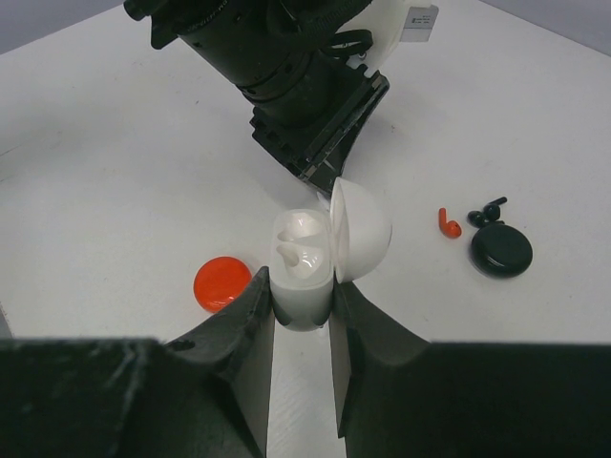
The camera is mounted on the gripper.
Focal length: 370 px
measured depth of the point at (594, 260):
32.1 cm
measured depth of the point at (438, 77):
45.8 cm
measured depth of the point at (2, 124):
44.4 cm
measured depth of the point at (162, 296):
31.9 cm
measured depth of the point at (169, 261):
33.6 cm
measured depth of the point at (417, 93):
44.3 cm
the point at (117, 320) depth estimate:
30.9 cm
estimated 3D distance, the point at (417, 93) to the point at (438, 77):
4.2 cm
